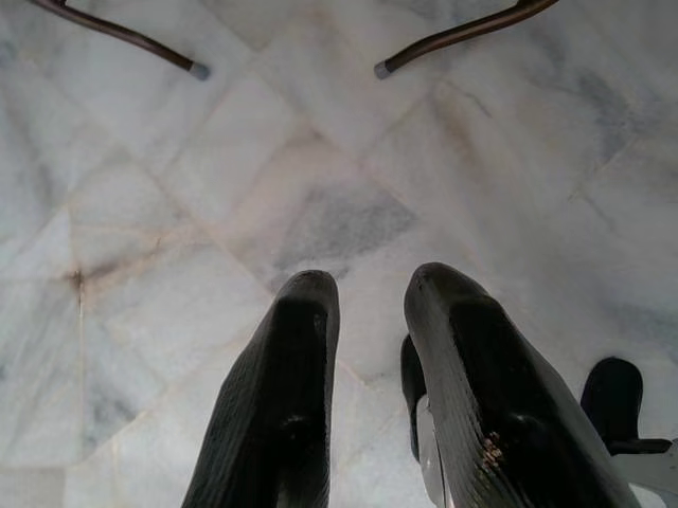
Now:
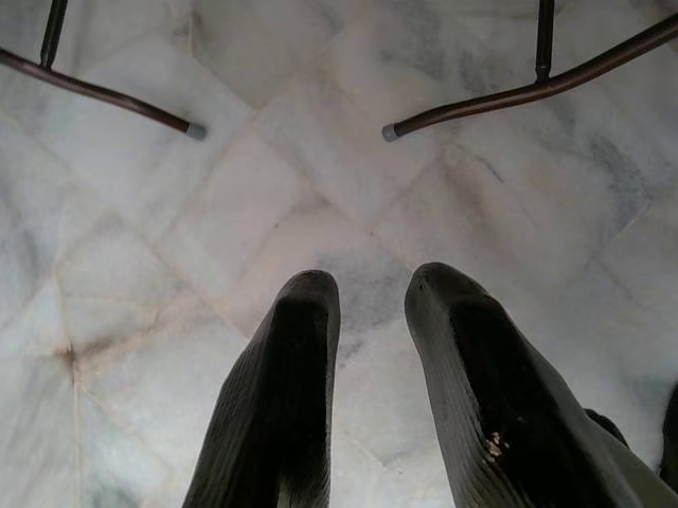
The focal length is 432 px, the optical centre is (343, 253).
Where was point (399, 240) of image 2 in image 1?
[388, 172]
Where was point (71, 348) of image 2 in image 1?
[79, 272]
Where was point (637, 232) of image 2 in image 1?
[623, 165]
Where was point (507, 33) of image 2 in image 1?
out of view
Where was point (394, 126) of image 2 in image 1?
[385, 62]
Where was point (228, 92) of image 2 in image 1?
[231, 36]
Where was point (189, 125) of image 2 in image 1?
[192, 64]
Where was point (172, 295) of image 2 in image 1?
[172, 223]
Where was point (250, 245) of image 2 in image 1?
[246, 176]
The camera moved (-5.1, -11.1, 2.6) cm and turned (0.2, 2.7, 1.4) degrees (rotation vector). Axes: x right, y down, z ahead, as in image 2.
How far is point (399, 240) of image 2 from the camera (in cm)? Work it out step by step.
Same point in image 1: (388, 172)
Lens distortion: small
With the camera's turn undone = (388, 172) rotated by (-0.2, -2.7, -1.4) degrees = (366, 173)
Shift in y = 173 - 240 = -67 px
Pixels from centre = 173 - 253 = -80 px
Depth = (focal length * move down - pixels from centre * move ahead) / shift = (432 * (-11.1) - (-80) * 2.6) / (-67) = (-4795.2 - (-208)) / (-67) = -4587.2 / (-67) = 68.5 cm
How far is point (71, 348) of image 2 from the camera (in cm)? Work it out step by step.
Same point in image 1: (79, 272)
Lens distortion: small
With the camera's turn undone = (79, 272) rotated by (-0.2, -2.7, -1.4) degrees = (51, 281)
Shift in y = 281 - 348 = -67 px
Pixels from centre = 281 - 253 = 28 px
Depth = (focal length * move down - pixels from centre * move ahead) / shift = (432 * (-11.1) - 28 * 2.6) / (-67) = (-4795.2 - 72.8) / (-67) = -4868 / (-67) = 72.7 cm
